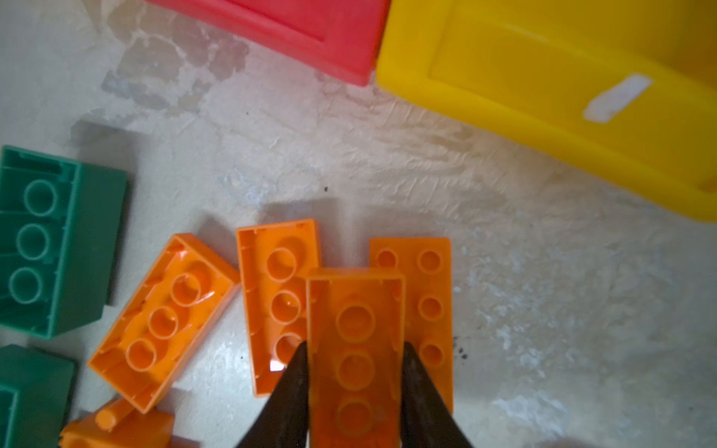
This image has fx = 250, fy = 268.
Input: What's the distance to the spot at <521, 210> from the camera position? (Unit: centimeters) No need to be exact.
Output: 11
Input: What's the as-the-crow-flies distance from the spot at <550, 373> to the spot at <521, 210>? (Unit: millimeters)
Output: 68
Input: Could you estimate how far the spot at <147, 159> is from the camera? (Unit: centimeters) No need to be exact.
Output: 12
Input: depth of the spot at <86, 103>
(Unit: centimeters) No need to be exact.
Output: 12
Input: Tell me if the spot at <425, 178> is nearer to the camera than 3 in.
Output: No
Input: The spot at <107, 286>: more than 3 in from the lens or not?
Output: Yes
